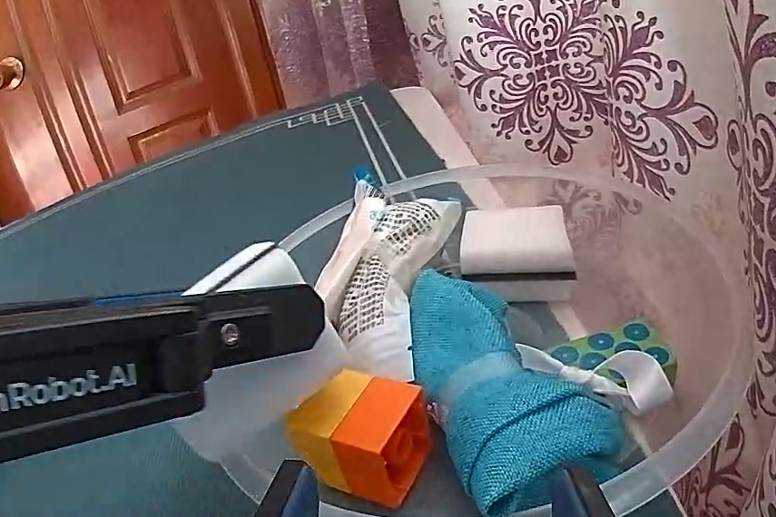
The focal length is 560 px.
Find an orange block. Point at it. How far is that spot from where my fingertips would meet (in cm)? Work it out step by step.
Where the fingertips would meet: at (436, 479), depth: about 12.9 cm
Orange block: at (368, 439), depth: about 17.4 cm
Forward = object depth - fingertip depth = 17.4 - 12.9 = 4.5 cm
Right of the fingertips: about -2.1 cm
Down from the fingertips: about 0.0 cm
Total distance = sqrt(forward^2 + right^2 + down^2) = sqrt(4.5^2 + (-2.1)^2 + 0.0^2) = 5.0 cm
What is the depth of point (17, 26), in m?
0.782
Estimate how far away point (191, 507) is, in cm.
20.5
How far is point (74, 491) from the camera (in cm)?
22.1
